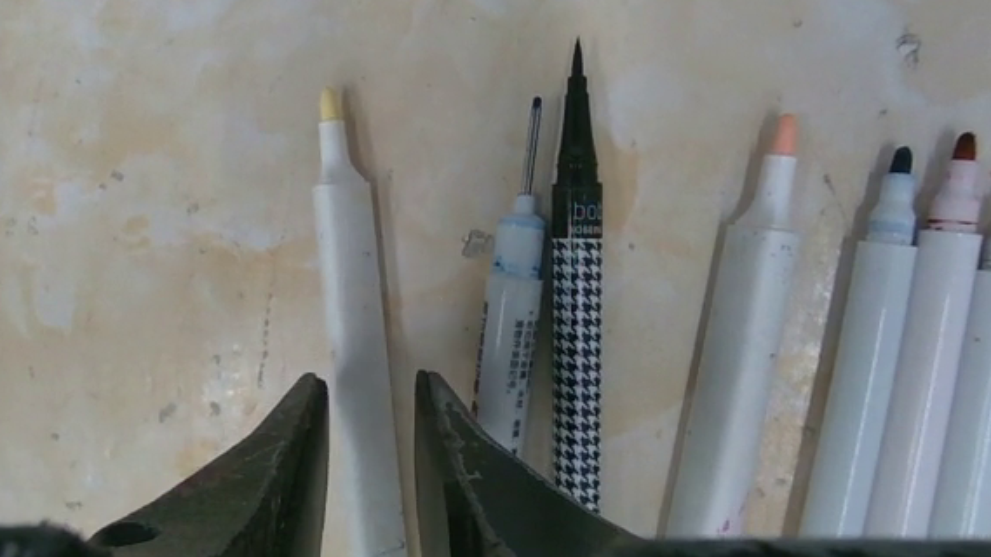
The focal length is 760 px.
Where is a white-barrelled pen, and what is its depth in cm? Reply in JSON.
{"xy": [363, 427], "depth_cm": 15.9}
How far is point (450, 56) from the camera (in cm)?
15.6
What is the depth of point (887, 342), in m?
0.132
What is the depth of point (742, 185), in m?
0.142
